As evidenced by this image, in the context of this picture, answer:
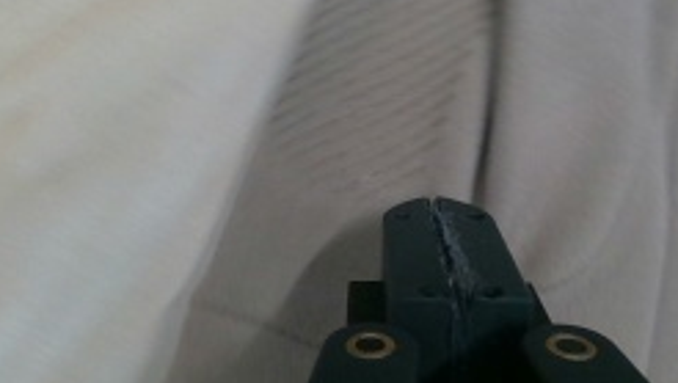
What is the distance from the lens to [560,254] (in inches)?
4.34

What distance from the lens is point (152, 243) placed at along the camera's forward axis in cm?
11.8

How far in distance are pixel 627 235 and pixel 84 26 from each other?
0.391ft

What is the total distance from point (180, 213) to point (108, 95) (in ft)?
0.097

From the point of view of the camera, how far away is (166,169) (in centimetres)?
12.3

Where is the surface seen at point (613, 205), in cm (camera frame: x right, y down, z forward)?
(5.3, 0.3, 11.3)

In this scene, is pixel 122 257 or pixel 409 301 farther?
pixel 122 257

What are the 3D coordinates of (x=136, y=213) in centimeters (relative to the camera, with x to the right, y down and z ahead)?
(-3.9, 0.4, 12.0)

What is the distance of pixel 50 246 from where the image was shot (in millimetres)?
118

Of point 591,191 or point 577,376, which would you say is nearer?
point 577,376

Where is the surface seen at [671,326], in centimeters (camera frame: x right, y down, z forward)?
(6.0, 2.5, 10.4)

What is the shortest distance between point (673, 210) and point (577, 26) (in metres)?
0.047

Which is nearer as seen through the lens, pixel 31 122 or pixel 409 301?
pixel 409 301

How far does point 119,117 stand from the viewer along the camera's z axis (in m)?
0.126

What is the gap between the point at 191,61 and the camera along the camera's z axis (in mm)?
131

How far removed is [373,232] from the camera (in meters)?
0.112

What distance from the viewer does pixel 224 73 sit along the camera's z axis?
0.131 m

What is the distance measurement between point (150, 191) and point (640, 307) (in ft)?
0.316

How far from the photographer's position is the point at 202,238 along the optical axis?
11.3 cm

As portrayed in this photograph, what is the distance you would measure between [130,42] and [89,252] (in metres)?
0.046

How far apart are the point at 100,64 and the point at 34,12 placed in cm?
1.9
